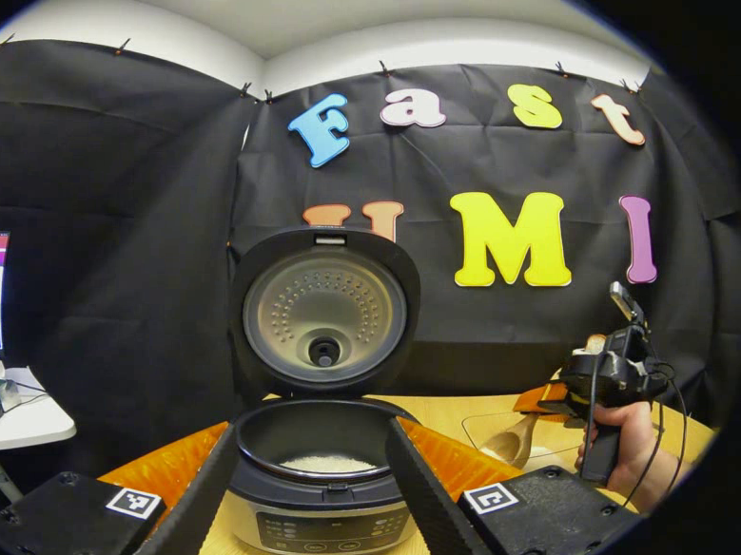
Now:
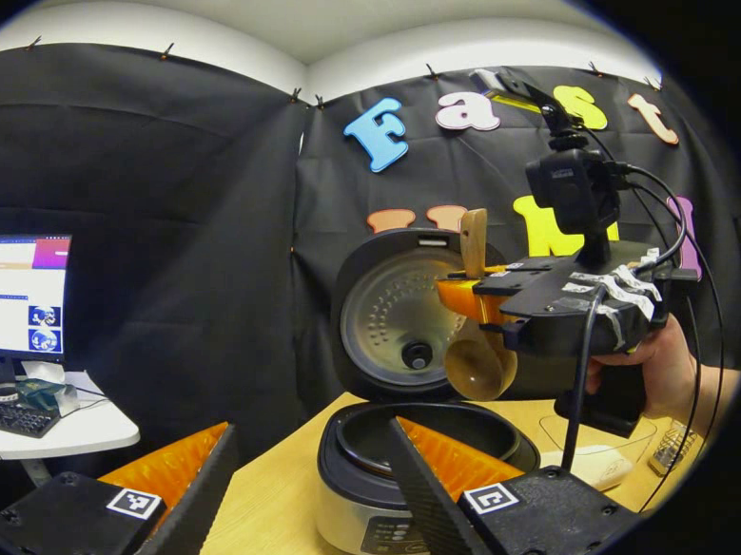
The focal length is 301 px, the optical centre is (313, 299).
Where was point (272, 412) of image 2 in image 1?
[210, 408]
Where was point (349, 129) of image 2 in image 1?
[293, 125]
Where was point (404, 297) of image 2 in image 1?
[306, 295]
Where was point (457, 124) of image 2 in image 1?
[401, 120]
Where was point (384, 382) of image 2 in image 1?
[294, 379]
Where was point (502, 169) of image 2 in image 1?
[442, 166]
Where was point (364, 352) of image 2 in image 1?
[272, 348]
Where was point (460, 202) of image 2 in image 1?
[397, 199]
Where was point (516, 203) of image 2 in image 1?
[453, 200]
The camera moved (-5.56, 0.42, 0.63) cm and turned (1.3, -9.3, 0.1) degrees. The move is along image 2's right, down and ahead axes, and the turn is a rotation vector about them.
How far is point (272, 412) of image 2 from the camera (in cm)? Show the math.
Same point in image 1: (210, 408)
Lens distortion: too large to triangulate
Estimated depth ≈ 92.9 cm
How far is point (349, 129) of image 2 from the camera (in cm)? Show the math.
Same point in image 1: (293, 125)
Lens distortion: too large to triangulate
Estimated depth ≈ 95.7 cm
